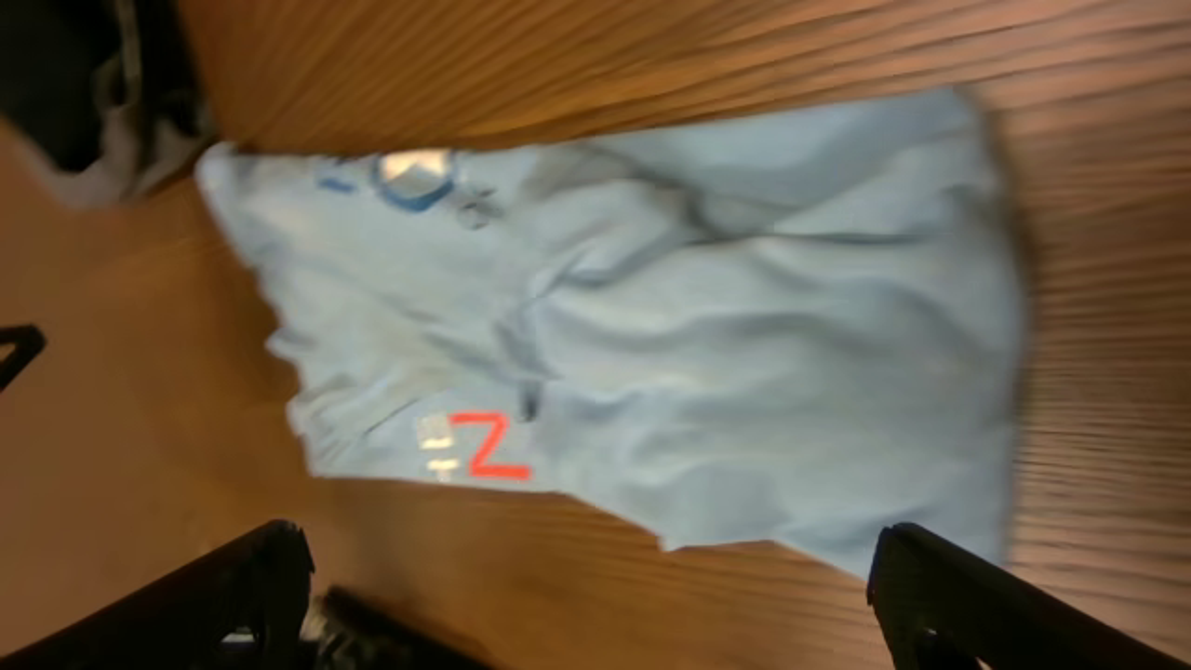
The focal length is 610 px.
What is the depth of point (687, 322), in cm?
21.2
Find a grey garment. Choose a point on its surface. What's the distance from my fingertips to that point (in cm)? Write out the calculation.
Where the fingertips would meet: at (588, 554), depth ≈ 9.5 cm
Grey garment: at (721, 308), depth ≈ 20.3 cm
Ahead = object depth - fingertip depth = 20.3 - 9.5 = 10.8 cm
Right of the fingertips ≈ 4.4 cm
Down from the fingertips ≈ -4.3 cm
Total distance = √(ahead² + right² + down²) = √(10.8² + 4.4² + (-4.3)²) = 12.4 cm
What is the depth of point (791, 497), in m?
0.226
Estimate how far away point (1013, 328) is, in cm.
17.4
